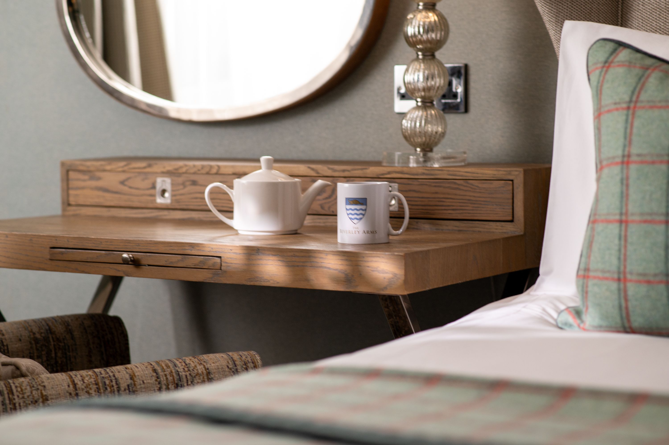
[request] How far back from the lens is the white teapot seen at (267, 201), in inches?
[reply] Roughly 77 inches.
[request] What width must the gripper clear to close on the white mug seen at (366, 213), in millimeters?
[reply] roughly 113 millimeters
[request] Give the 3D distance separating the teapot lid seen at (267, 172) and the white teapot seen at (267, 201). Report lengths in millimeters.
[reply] They're about 57 millimeters apart.
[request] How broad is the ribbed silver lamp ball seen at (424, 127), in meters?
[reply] My estimate is 0.09 meters.
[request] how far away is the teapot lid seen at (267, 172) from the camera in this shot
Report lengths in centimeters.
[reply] Roughly 199 centimeters.
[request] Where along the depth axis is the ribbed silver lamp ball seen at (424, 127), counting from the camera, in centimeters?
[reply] Close to 208 centimeters.
